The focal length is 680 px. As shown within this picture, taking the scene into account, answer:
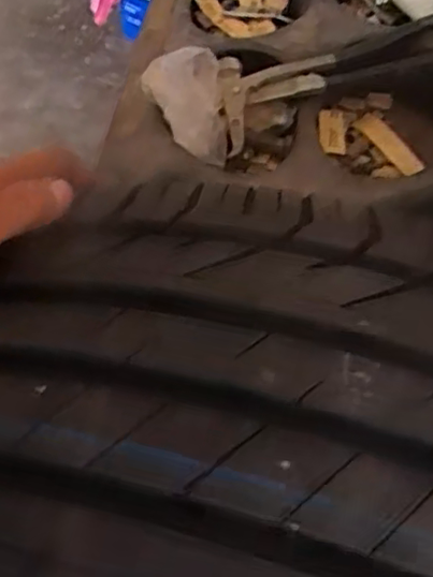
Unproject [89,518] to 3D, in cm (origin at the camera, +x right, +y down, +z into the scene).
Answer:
(-3.7, 6.7, 19.4)

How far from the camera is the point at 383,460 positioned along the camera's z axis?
0.212 metres

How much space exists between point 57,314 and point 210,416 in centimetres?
7.8

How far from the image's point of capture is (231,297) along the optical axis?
25.4cm

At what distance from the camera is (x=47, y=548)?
191 mm

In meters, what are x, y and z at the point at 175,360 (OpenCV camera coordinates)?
(-0.014, 0.025, 0.233)

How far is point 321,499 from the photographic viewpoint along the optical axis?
20.0cm

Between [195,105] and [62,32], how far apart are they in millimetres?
1445

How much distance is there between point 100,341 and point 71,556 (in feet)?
0.258

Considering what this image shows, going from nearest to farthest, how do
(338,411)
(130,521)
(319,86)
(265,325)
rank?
(130,521) → (338,411) → (265,325) → (319,86)

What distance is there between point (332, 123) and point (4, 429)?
1.267 feet

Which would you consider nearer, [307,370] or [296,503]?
[296,503]

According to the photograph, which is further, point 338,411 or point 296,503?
point 338,411

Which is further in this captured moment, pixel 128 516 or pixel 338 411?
pixel 338 411

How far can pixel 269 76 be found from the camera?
0.506 m

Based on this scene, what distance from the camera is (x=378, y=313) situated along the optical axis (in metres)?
0.250

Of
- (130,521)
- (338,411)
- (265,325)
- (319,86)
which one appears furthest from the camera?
(319,86)

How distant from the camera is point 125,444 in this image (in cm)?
21.0

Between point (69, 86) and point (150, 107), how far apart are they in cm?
128.0

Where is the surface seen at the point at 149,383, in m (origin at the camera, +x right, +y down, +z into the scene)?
(-0.023, 0.032, 0.229)

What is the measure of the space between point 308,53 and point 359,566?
0.411 metres

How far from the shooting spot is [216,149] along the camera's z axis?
1.612 feet

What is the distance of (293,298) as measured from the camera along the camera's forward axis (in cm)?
25.4
